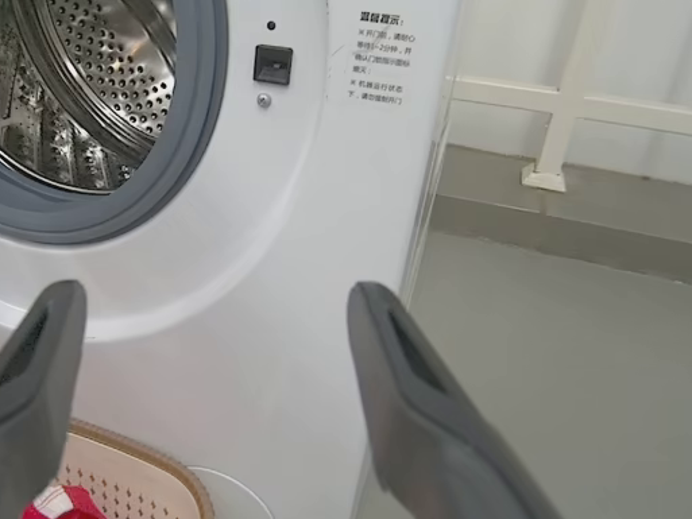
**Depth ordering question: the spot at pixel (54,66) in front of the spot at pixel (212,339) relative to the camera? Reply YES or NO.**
NO

